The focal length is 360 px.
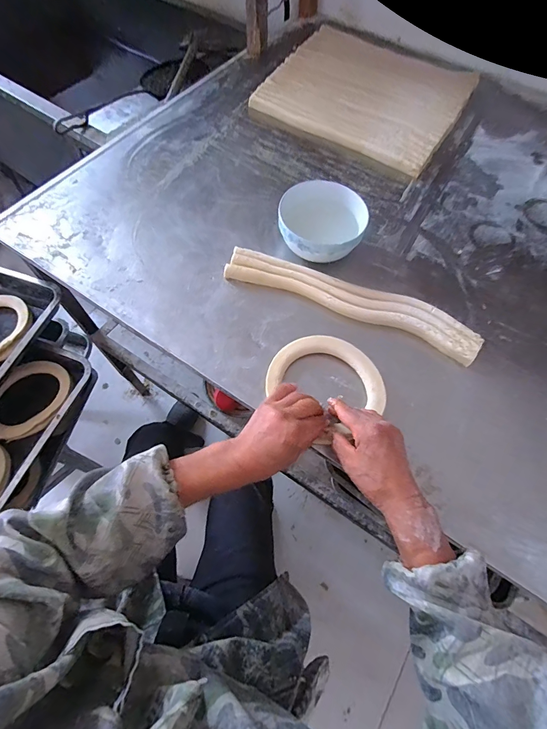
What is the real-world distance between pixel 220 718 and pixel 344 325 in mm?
492

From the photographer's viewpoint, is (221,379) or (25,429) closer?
(221,379)

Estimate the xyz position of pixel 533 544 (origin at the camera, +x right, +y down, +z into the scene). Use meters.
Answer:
(0.324, 0.224, 0.445)

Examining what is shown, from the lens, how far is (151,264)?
2.096 ft

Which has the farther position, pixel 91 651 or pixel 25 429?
pixel 25 429

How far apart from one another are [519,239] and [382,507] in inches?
24.25

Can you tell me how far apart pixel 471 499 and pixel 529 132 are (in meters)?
0.913

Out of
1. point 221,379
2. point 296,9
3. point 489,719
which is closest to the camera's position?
point 489,719

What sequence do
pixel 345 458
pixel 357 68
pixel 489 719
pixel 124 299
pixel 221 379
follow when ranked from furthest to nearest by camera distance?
pixel 357 68 → pixel 124 299 → pixel 221 379 → pixel 345 458 → pixel 489 719

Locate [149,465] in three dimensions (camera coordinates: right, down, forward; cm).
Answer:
(-13.5, 11.1, 39.0)

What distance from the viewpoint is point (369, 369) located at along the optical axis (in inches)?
20.97

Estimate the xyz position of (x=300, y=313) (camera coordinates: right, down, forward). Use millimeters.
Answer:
(45, -84, 590)

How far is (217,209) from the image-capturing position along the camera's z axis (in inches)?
27.90

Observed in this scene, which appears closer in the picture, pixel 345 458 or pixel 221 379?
pixel 345 458

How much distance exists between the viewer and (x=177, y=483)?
0.399 m

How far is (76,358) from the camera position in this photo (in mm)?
761

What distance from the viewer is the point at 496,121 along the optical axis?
0.875 m

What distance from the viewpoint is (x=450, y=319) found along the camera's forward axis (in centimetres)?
57.5

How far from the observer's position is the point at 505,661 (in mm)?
303

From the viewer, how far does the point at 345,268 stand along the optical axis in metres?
0.628

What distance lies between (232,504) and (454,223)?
0.705 m

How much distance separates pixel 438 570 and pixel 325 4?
156.3 cm

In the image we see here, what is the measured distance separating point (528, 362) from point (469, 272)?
0.628 feet
